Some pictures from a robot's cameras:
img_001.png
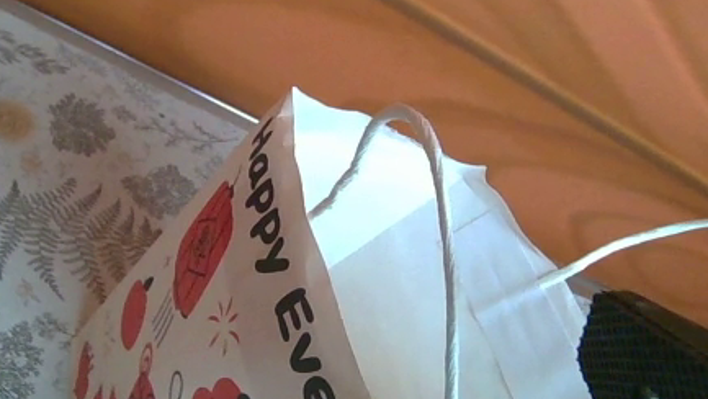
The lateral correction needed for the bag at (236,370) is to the left.
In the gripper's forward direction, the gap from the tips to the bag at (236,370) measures 88 mm.
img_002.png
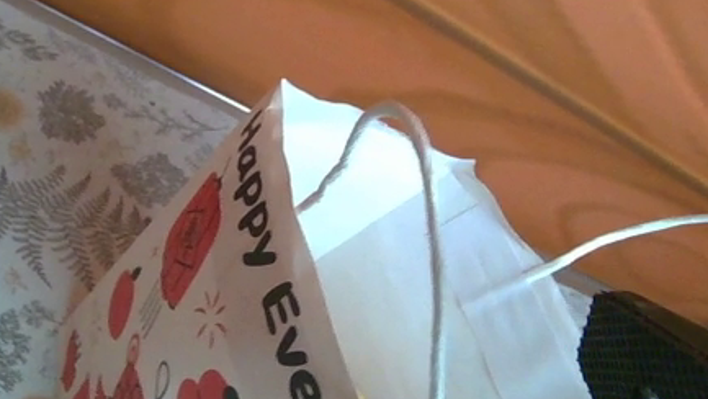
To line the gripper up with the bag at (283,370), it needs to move 3 mm right.
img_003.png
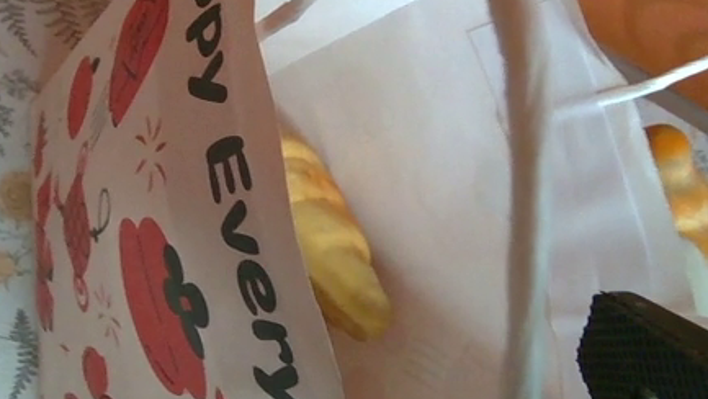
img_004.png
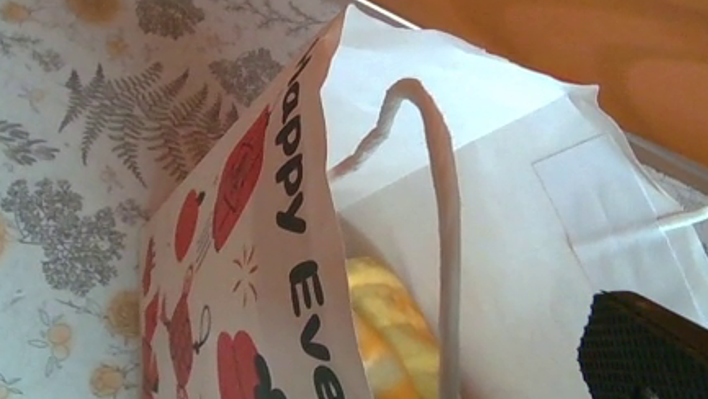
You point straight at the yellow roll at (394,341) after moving 58 mm right and 164 mm down.
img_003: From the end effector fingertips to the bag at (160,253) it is 85 mm.
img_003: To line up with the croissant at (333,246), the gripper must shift right.
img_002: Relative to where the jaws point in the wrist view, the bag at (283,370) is 89 mm down.
